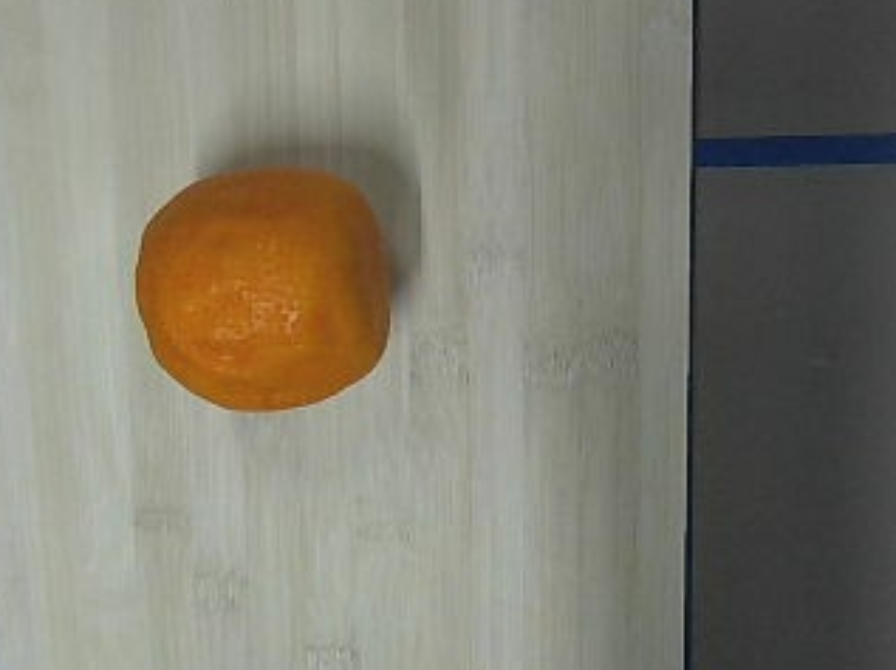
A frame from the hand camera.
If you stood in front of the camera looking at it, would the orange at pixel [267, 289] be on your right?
yes

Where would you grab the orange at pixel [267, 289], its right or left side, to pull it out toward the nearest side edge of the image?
left

